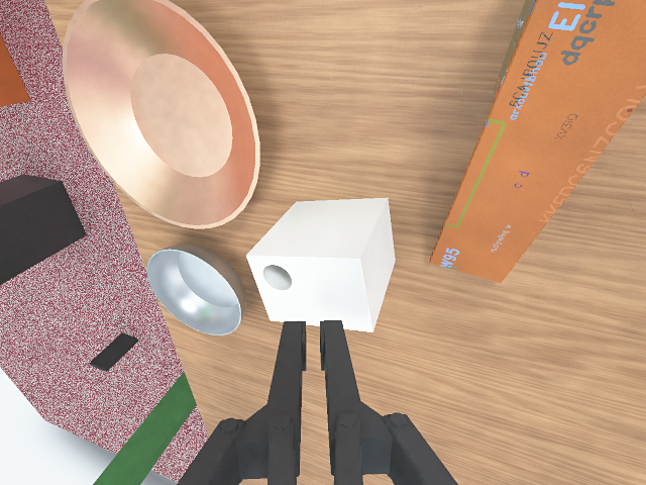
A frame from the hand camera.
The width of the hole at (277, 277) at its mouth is 0.7 in.
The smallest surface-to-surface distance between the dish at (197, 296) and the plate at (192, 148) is 0.8 in.
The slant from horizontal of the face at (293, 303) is 0 degrees.
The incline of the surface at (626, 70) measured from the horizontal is 18 degrees.
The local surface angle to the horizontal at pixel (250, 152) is 39 degrees.
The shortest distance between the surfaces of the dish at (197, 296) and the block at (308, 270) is 2.3 in.
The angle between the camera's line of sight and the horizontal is 51 degrees.
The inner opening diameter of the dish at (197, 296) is 3.5 in.
